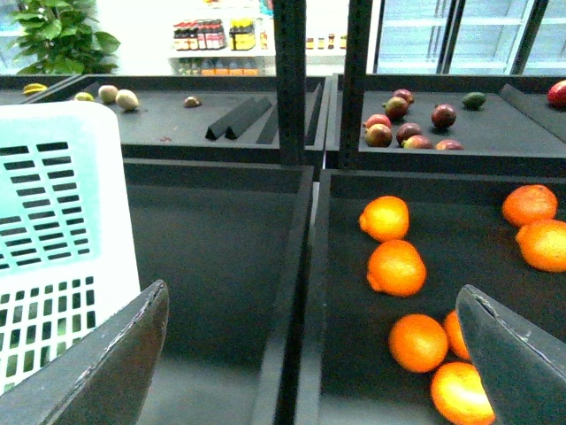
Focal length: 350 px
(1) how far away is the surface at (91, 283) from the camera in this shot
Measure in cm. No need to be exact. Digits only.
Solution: 39
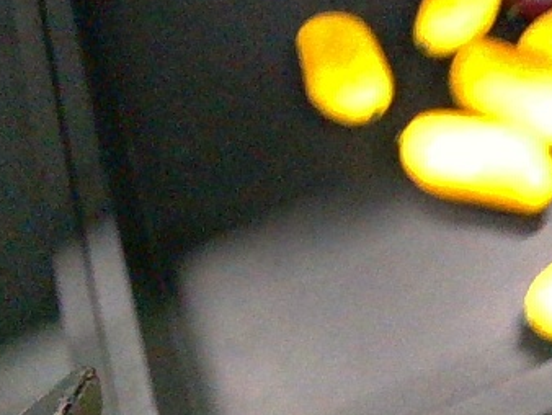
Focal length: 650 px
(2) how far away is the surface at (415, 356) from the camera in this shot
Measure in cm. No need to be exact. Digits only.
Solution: 44
